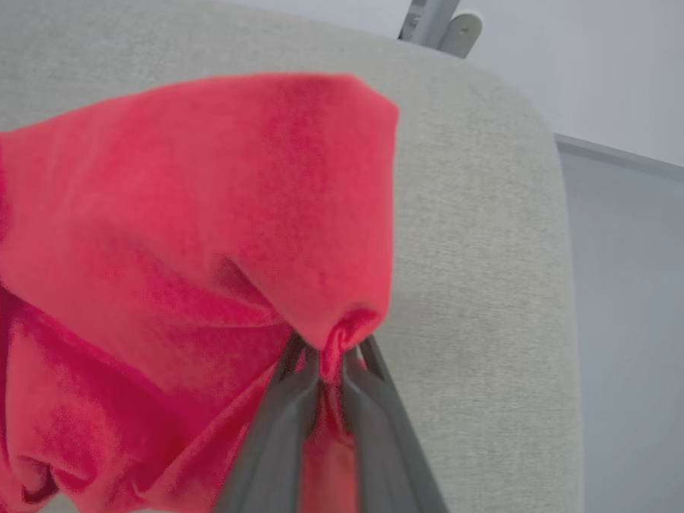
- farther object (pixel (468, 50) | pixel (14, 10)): pixel (468, 50)
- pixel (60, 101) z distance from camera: 22.8 cm
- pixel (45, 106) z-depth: 22.4 cm
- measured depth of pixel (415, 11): 44.3 cm
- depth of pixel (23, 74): 22.8 cm
